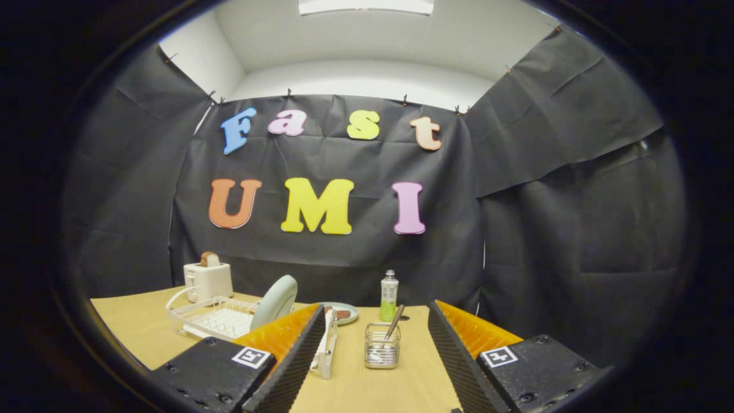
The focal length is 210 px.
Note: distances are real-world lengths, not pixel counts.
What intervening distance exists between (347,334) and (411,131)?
122.3 centimetres

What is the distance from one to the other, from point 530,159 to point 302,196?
3.523ft

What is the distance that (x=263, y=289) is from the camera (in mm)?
847

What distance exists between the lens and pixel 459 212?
1.05 metres

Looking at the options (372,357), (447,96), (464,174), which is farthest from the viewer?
(447,96)

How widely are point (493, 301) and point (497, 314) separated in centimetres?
8.4

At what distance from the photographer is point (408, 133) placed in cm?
118.4

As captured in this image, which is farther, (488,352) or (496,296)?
(496,296)

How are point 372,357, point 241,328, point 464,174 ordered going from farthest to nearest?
point 464,174 > point 241,328 > point 372,357

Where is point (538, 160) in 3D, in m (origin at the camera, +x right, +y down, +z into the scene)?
(0.690, -0.234, 0.619)

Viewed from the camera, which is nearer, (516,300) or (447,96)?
(516,300)

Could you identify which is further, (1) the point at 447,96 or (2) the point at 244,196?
(1) the point at 447,96

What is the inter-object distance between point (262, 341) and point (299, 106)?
4.483ft

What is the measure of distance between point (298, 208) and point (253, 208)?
0.24 m

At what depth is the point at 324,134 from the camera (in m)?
1.10

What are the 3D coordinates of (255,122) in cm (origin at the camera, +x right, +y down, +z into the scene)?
(-68.6, -60.1, 105.0)

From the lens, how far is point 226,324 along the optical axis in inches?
15.15

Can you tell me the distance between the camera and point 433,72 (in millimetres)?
1584

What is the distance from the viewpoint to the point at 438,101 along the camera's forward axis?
1.40 m

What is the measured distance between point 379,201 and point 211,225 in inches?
35.86

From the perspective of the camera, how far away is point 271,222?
94.4 centimetres

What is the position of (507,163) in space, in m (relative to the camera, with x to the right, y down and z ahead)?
(0.674, -0.256, 0.834)

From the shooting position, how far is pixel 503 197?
863 mm
